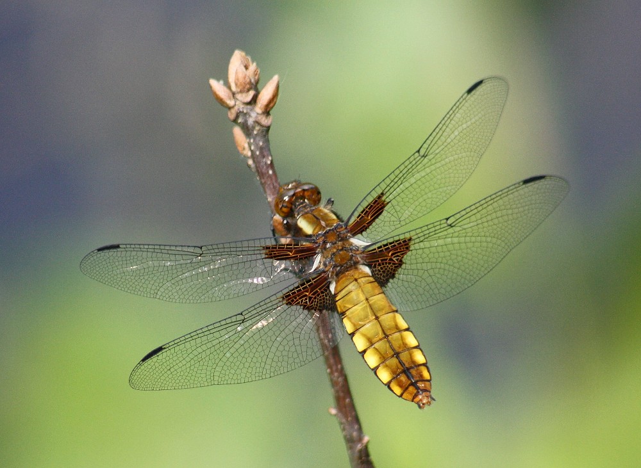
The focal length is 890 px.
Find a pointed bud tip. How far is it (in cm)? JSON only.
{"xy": [268, 96], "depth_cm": 12.9}
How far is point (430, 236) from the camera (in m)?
0.14
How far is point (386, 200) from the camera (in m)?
0.14
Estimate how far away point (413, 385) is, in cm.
12.4
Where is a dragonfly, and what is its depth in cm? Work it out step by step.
Pixel: (338, 266)
Edges: (130, 377), (557, 177)
Size in the image = sqrt((557 - 130)**2 + (377 - 177)**2) = 472 px
Real size ~ 7.3 cm
Distance from the camera = focal length * real size / size in the image = 890 * 7.3 / 472 = 13.8 cm
